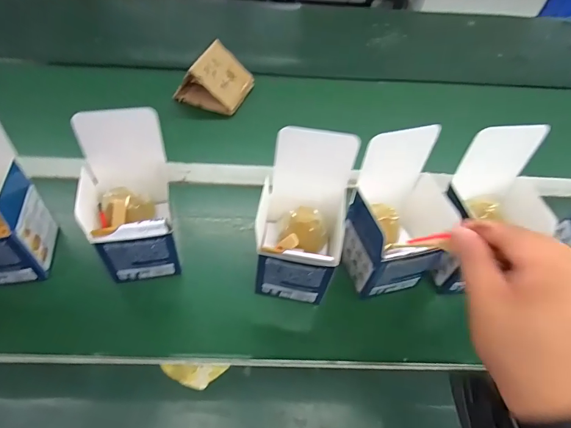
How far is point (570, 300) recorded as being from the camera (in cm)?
23.4

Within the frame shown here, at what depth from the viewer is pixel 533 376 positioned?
0.773 ft

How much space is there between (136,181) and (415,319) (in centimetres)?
37.1

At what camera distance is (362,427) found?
362mm

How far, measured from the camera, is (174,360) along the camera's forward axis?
15.14 inches

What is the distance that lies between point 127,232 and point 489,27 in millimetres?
957

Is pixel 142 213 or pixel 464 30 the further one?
pixel 464 30

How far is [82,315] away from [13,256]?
223mm

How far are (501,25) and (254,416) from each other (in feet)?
3.31

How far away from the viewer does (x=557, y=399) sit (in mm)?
228

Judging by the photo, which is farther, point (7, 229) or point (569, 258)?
point (7, 229)

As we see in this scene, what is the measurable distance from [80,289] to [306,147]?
0.44 metres

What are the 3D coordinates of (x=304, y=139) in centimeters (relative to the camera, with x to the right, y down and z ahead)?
(1.8, -7.5, 36.8)

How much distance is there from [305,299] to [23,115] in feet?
2.87

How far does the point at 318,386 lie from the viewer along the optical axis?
15.04 inches

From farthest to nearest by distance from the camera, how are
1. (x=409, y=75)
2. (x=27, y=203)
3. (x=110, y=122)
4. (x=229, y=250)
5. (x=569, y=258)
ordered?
(x=409, y=75) > (x=229, y=250) > (x=27, y=203) > (x=110, y=122) > (x=569, y=258)

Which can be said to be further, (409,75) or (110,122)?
(409,75)

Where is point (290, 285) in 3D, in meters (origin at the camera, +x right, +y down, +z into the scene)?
(0.004, 0.082, 0.419)

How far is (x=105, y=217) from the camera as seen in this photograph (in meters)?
0.39

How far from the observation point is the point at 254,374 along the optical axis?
1.250ft

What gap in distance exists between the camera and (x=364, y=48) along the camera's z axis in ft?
2.87

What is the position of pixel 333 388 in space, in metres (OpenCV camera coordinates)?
(0.049, 0.180, 0.381)

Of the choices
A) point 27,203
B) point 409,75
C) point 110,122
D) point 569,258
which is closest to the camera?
point 569,258
